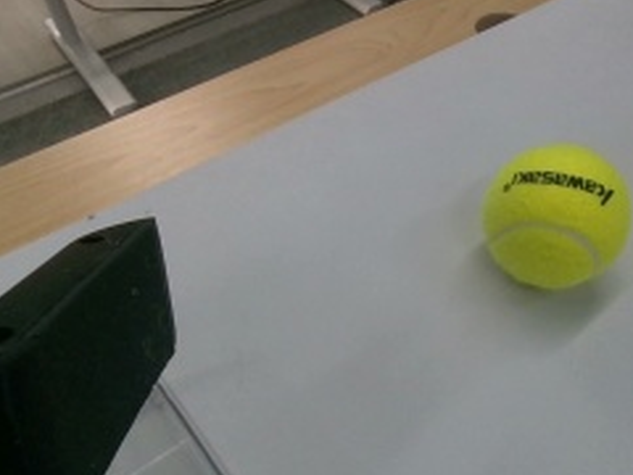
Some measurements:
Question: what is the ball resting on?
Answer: a flat light grey surface

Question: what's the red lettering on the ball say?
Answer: The lettering is black, not red, and it says Kawasaki.

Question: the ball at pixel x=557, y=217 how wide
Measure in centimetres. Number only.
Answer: 6.3

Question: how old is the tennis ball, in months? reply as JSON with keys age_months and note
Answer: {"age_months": null, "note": "can't tell the ball's age from a photo"}

